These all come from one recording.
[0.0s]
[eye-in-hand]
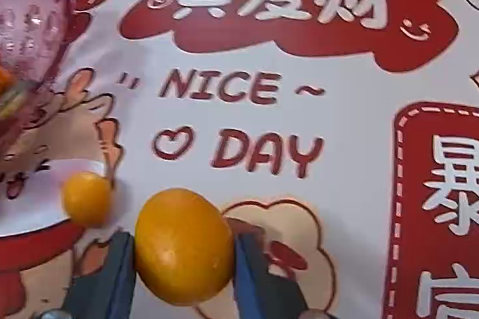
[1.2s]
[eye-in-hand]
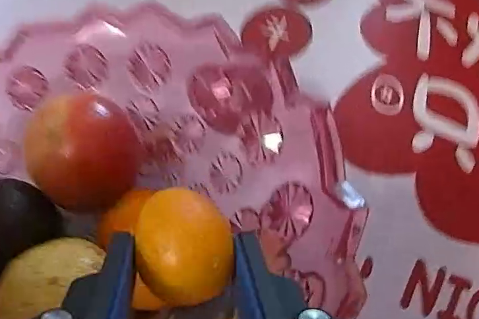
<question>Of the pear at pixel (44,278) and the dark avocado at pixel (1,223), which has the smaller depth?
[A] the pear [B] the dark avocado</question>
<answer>[A] the pear</answer>
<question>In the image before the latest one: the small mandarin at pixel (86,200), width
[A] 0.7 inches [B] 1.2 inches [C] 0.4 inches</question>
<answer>[B] 1.2 inches</answer>
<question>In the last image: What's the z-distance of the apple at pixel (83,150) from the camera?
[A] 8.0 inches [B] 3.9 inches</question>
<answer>[A] 8.0 inches</answer>
